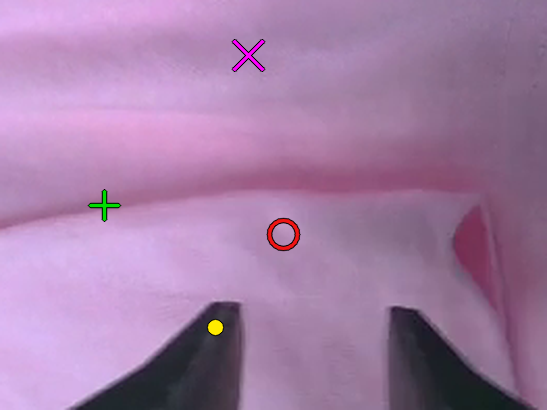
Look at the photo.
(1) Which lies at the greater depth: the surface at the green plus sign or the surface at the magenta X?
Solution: the surface at the green plus sign
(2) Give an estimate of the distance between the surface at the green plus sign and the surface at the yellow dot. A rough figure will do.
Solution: 9cm
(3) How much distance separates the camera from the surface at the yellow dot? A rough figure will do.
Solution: 13cm
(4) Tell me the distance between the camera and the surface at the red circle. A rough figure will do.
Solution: 19cm
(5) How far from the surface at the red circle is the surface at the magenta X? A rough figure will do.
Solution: 4cm
